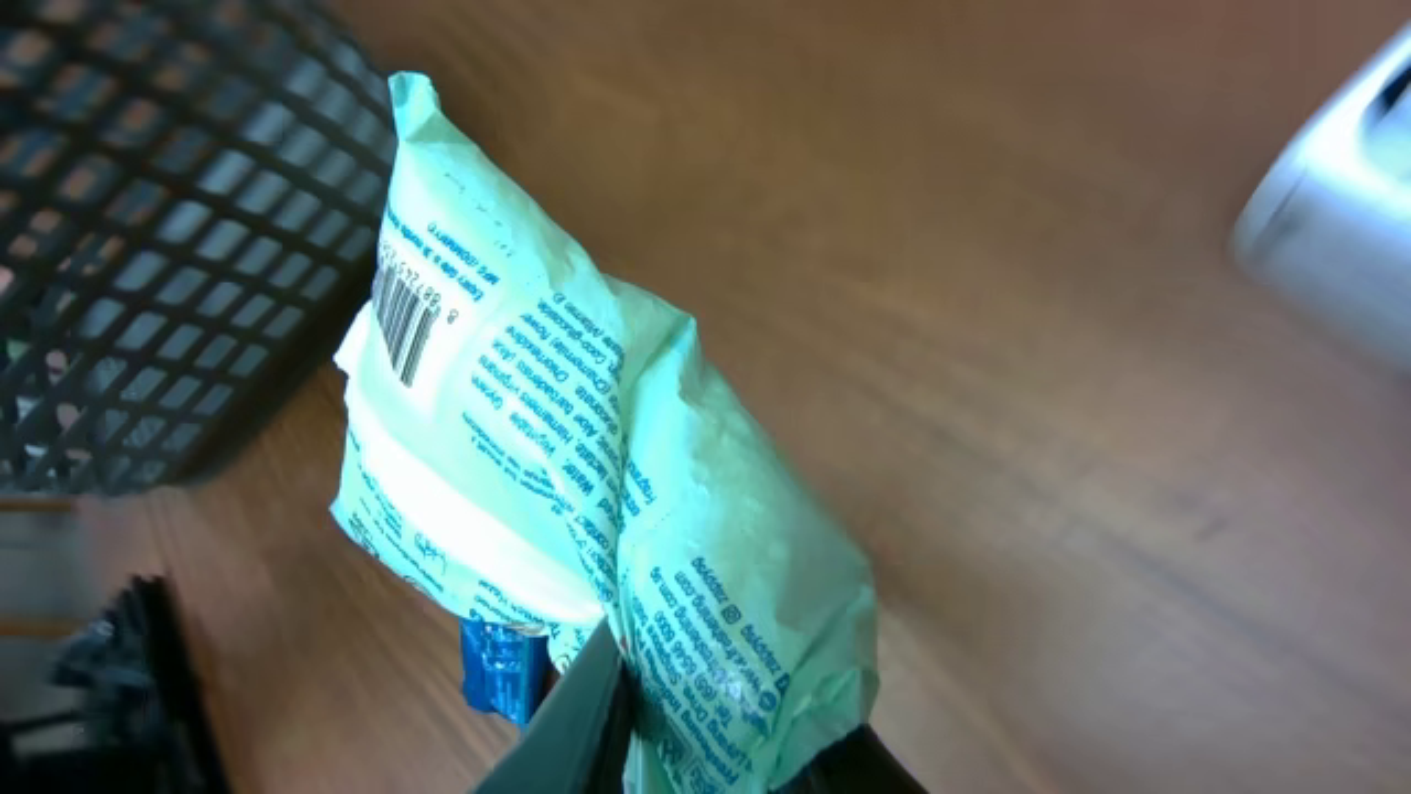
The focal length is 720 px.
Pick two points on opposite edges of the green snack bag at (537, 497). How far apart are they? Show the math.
Actual span: about 5.7 cm
Edge pixels: (442, 603), (694, 325)
Apparent span = sqrt((694 - 442)^2 + (603 - 325)^2) = 375 px
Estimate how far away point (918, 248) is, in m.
0.374
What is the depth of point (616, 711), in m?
0.072
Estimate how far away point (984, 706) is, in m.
0.298
